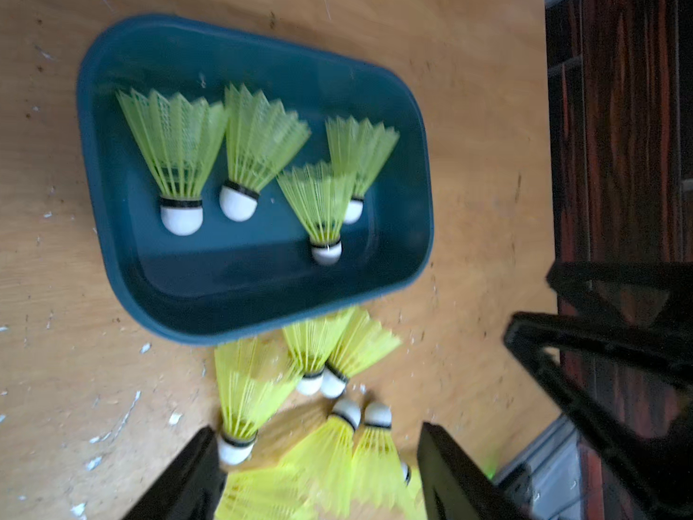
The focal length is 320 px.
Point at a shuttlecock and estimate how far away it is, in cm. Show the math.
Position in the image: (176, 126)
Edges: (147, 165), (223, 137)
Size in pixels = √((223 - 147)² + (165 - 137)²) = 81 px
Real size ≈ 4.9 cm
Depth = focal length · real size / size in pixels = 320 · 4.9 / 81 = 19.4 cm
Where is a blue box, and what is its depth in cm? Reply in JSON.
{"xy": [223, 284], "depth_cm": 24.4}
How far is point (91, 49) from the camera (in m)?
0.149
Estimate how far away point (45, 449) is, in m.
0.189
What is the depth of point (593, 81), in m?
0.548
